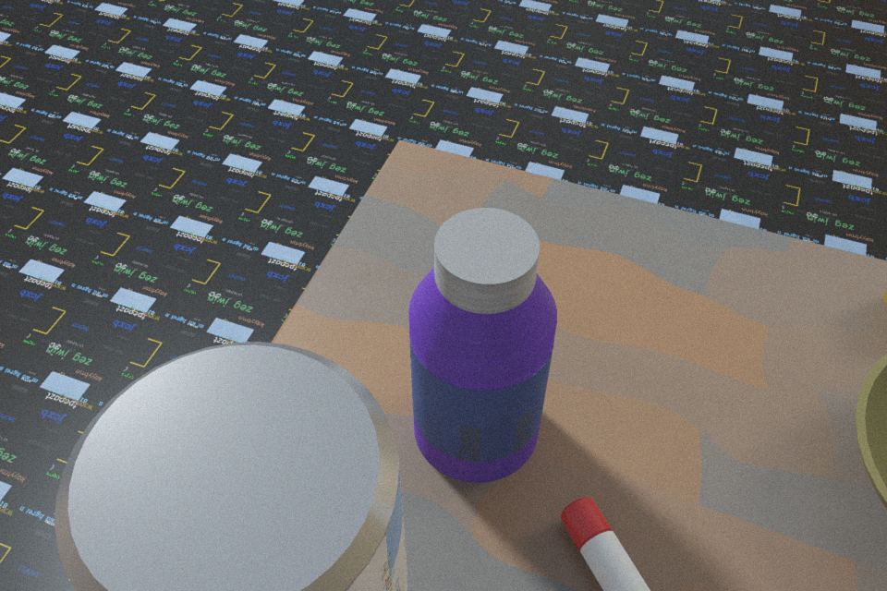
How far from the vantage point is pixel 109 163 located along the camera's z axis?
1475 mm

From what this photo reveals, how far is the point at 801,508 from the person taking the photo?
0.299 meters

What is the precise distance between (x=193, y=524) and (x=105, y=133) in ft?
4.910

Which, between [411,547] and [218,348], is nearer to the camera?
[218,348]

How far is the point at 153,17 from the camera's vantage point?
1768 mm

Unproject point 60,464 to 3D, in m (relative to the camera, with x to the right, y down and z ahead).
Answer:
(-0.491, 0.217, 1.101)

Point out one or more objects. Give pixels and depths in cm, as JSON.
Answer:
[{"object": "bottle", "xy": [480, 346], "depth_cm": 24.9}]

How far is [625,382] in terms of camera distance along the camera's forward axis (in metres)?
0.332

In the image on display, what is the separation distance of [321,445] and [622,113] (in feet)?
4.822

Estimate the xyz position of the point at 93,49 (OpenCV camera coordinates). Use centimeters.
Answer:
(-69.0, -48.6, 169.4)

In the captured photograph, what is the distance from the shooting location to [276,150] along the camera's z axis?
149.9 centimetres

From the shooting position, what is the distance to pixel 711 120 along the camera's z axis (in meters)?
1.554

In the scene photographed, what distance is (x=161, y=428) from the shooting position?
0.192 metres

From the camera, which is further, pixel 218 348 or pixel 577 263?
pixel 577 263

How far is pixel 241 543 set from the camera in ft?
0.571

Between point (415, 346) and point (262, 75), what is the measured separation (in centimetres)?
148.1

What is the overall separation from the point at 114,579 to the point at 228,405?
4.4cm

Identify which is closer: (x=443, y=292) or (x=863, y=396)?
(x=443, y=292)
